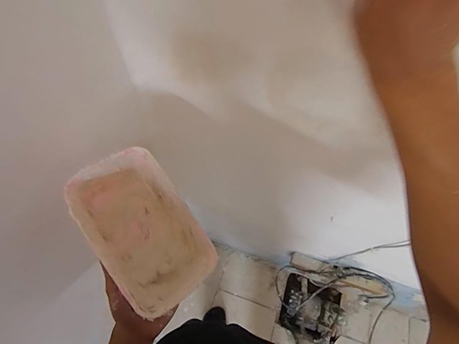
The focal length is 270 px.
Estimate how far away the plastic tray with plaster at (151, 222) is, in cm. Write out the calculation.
Opposite edges: (89, 165), (181, 301)
True size ≈ 20.8 cm
Size in pixels = √((181 − 89)² + (301 − 165)²) = 164 px
Depth = focal length × true size ÷ size in pixels = 270 × 20.8 ÷ 164 = 34.2 cm
